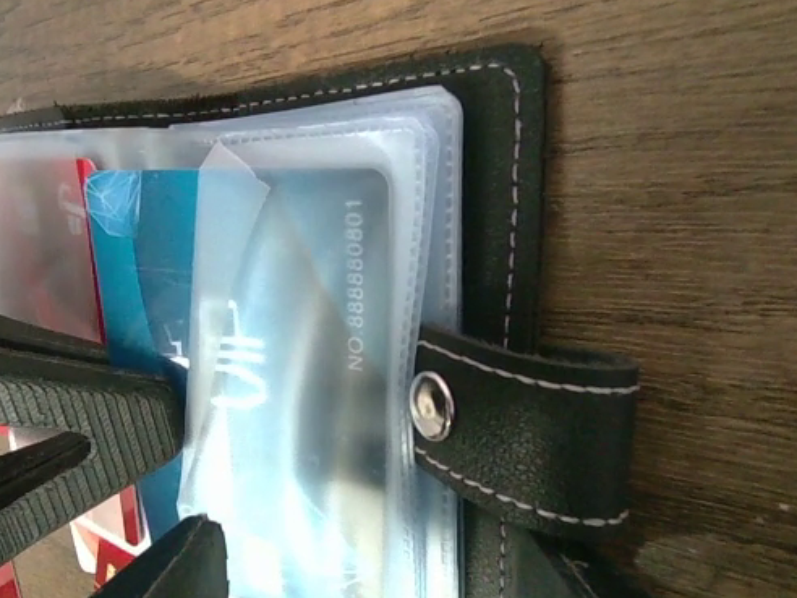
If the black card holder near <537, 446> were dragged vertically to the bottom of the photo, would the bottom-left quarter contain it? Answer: no
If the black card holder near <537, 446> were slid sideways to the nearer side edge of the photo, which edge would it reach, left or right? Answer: right
